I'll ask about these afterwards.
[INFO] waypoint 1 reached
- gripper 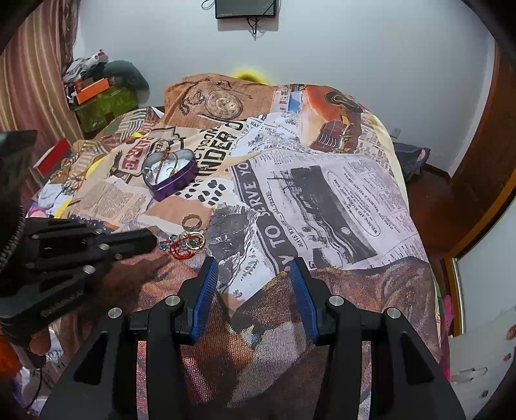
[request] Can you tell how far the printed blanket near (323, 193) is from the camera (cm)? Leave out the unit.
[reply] 26.9
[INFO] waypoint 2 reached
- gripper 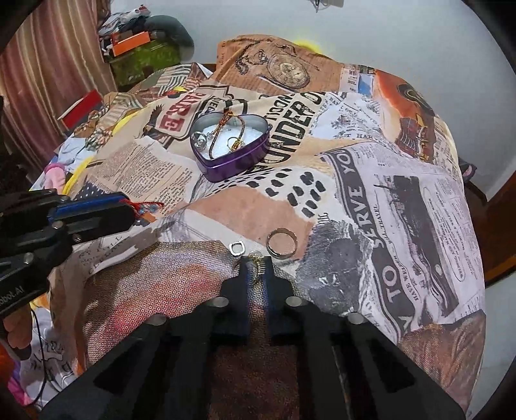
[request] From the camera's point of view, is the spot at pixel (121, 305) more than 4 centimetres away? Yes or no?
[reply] yes
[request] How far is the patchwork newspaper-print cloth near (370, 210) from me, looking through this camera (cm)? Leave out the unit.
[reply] 15.5
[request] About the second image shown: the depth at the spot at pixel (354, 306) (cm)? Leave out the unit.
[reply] 10.3
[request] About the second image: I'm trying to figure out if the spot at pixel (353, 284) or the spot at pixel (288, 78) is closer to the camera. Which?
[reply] spot at pixel (353, 284)
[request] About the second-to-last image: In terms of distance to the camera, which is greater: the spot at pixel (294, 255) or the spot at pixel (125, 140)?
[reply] spot at pixel (125, 140)
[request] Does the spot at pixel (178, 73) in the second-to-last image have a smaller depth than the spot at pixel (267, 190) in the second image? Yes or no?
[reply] no
